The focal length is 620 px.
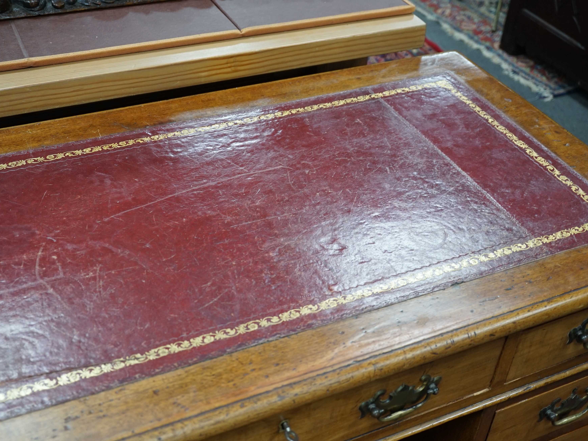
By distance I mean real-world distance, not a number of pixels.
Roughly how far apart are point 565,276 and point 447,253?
0.19 m

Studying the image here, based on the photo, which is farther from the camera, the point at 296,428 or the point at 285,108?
the point at 285,108

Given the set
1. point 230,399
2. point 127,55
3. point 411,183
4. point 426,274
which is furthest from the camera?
point 127,55

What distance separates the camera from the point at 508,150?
1.27 m

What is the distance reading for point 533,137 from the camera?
130 centimetres

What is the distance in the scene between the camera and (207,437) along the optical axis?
0.80 meters

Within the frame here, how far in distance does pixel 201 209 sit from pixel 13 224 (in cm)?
32

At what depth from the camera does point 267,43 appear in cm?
153

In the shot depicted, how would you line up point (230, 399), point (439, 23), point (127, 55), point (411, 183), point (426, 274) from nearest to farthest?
1. point (230, 399)
2. point (426, 274)
3. point (411, 183)
4. point (127, 55)
5. point (439, 23)

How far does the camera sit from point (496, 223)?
1.09m

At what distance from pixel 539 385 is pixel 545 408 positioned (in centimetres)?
10

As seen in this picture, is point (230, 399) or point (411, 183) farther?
point (411, 183)

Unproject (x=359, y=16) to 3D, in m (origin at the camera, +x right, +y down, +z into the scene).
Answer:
(0.17, -0.54, 1.63)

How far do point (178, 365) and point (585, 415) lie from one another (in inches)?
34.5

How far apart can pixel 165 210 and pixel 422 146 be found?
21.3 inches

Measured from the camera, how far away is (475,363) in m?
1.01

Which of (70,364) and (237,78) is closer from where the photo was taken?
(70,364)

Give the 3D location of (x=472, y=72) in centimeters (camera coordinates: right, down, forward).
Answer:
(44, -36, 152)

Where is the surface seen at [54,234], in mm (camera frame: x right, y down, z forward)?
(-407, 23, 1036)

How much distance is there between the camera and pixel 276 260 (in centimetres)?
101

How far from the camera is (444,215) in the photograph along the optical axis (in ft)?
3.62

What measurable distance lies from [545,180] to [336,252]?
0.46 m

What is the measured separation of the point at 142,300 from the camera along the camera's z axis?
0.93 m
